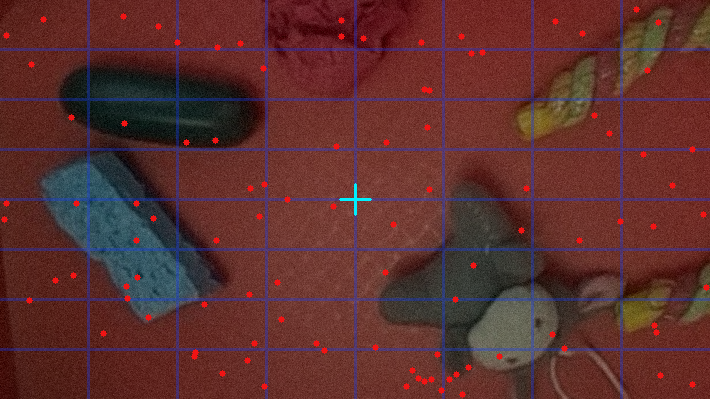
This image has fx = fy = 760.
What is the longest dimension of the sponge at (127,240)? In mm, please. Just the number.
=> 70
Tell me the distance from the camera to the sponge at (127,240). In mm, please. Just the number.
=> 287
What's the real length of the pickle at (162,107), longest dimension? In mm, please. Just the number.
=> 76
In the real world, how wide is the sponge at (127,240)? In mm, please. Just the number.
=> 32
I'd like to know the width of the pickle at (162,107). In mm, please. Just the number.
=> 27
